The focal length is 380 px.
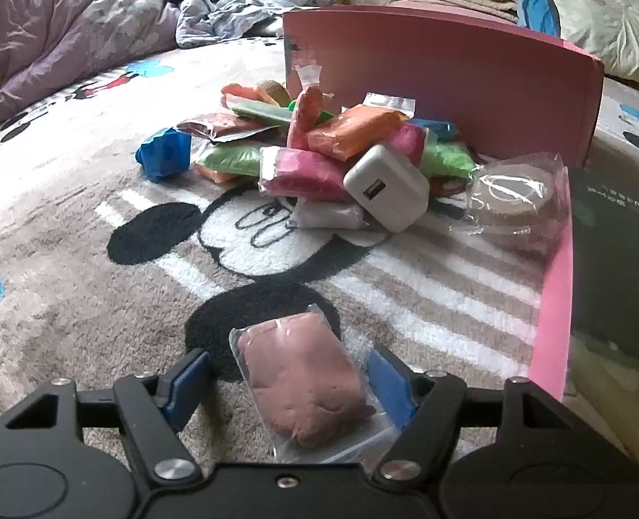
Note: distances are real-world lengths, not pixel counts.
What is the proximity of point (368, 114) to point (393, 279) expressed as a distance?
0.327 ft

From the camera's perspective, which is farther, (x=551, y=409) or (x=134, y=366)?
(x=134, y=366)

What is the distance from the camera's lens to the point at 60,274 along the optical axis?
19.8 cm

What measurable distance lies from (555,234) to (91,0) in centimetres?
100.5

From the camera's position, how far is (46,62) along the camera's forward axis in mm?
576

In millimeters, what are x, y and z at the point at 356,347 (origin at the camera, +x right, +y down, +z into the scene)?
(16, 37, 157)

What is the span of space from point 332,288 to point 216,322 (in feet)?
0.185

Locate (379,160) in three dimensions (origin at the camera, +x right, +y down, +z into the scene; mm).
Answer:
(31, -51, 192)

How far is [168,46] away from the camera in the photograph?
792 millimetres

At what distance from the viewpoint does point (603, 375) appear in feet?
0.334

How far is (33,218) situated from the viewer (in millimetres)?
249

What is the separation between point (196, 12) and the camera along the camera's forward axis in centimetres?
82.2

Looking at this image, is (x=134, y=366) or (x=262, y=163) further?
(x=262, y=163)

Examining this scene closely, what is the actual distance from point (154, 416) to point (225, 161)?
195 mm

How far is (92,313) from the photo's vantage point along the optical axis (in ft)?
0.573

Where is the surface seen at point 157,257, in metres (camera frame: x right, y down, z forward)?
(-0.093, -0.002, 0.205)

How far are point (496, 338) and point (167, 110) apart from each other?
16.11 inches

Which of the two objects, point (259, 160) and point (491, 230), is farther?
point (259, 160)

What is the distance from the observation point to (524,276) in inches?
7.20

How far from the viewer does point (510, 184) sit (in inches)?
7.48

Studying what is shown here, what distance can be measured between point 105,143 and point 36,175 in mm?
83

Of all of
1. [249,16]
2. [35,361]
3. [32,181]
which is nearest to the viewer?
[35,361]

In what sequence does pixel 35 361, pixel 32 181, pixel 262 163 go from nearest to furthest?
pixel 35 361 < pixel 262 163 < pixel 32 181
